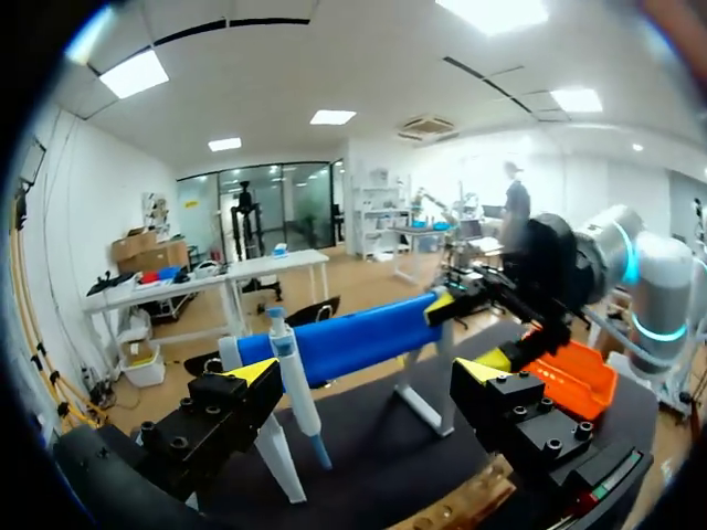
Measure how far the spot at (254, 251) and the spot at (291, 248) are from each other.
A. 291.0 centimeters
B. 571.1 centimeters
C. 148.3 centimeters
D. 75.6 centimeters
A
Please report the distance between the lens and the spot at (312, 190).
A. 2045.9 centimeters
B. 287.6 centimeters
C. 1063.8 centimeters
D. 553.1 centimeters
D
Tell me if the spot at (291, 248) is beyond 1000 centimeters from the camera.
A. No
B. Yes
A
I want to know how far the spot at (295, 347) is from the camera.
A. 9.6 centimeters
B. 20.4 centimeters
B
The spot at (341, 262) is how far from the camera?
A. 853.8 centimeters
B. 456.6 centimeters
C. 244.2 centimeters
B
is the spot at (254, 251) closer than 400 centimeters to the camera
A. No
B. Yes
B
